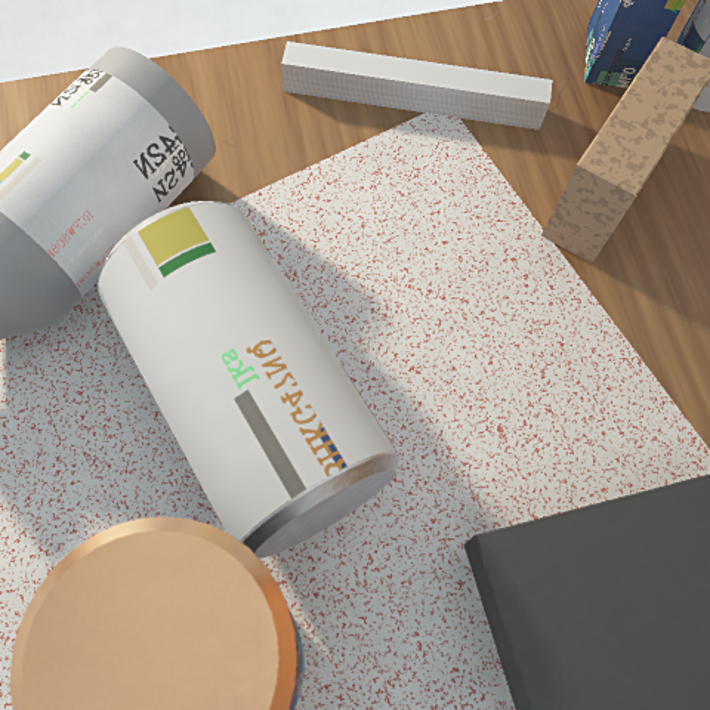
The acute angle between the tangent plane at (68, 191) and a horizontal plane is 30°.
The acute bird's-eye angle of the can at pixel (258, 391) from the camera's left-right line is 59°.
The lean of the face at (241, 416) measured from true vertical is 72°.
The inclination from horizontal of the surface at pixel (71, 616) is 0°.
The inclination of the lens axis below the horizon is 68°.
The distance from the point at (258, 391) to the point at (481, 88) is 0.195 m.
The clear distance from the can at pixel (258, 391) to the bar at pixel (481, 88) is 0.095 m.
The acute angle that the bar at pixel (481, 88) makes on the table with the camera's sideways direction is 10°.
